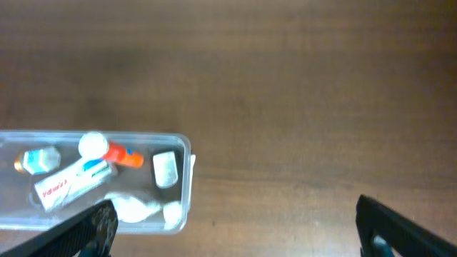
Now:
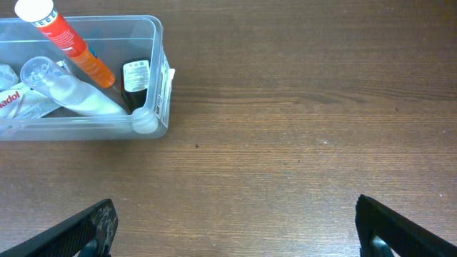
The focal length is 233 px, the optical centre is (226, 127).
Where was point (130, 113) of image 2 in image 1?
[161, 201]
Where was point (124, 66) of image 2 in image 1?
[154, 156]
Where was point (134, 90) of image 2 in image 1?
[164, 185]
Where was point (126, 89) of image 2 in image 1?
[157, 182]
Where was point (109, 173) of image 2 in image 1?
[143, 244]
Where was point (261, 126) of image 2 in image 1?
[266, 208]
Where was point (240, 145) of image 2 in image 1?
[249, 224]
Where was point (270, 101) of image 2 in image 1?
[274, 184]
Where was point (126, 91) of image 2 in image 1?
[157, 184]
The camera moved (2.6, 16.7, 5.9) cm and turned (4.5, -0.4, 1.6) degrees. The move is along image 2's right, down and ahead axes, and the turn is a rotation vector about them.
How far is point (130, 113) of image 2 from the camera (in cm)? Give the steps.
In image 1: (161, 201)
Lens distortion: small
Corrected for the turn = (161, 201) rotated by (-4.5, 0.4, -1.6) degrees = (163, 223)
Parallax in y = 223 - 113 = 110 px
Pixels from centre = 223 - 127 = 96 px
Depth = (focal length · move down - pixels from centre · move ahead) / parallax = (233 · 16.7 - 96 · 5.9) / 110 = (3891.1 - 566.4) / 110 = 3324.7 / 110 = 30.2 cm
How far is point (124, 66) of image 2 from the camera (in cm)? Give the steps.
In image 1: (154, 156)
Lens distortion: small
Corrected for the turn = (154, 156) rotated by (-4.5, 0.4, -1.6) degrees = (156, 177)
Parallax in y = 177 - 66 = 111 px
Pixels from centre = 177 - 127 = 50 px
Depth = (focal length · move down - pixels from centre · move ahead) / parallax = (233 · 16.7 - 50 · 5.9) / 111 = (3891.1 - 295) / 111 = 3596.1 / 111 = 32.4 cm
